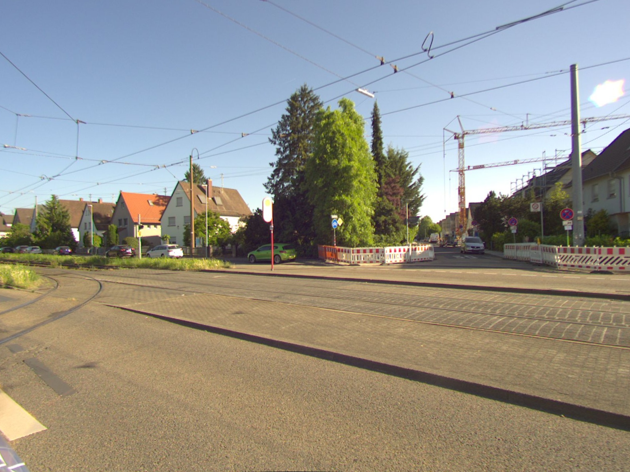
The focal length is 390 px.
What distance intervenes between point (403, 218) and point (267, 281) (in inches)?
842

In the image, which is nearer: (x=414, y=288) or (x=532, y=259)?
(x=414, y=288)

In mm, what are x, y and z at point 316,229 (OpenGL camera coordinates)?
(71, 477, -30409)

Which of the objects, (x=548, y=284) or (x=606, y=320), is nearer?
(x=606, y=320)

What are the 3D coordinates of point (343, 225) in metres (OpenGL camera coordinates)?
(2.08, 0.72, -28.68)

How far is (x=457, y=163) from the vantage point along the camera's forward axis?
8011 centimetres

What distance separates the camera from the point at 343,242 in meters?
29.2

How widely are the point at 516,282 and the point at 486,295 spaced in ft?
8.16

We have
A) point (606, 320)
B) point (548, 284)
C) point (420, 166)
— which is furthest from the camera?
point (420, 166)

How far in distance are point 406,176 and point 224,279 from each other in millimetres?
35004

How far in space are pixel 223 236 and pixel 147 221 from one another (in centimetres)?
2695

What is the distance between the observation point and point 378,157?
3944cm

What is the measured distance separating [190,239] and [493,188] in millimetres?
33873

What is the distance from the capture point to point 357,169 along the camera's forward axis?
27.7m

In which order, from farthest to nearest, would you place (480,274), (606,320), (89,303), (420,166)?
(420,166), (480,274), (89,303), (606,320)

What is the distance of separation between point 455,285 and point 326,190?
1746 cm

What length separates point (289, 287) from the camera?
12427mm

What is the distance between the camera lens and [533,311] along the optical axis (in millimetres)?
7905

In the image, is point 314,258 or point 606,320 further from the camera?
point 314,258

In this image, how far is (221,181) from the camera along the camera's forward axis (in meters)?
60.5

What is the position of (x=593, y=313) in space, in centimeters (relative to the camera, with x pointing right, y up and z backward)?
(513, -140, -750)

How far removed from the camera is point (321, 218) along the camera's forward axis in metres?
28.6

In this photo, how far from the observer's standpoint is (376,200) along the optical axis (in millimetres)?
34089
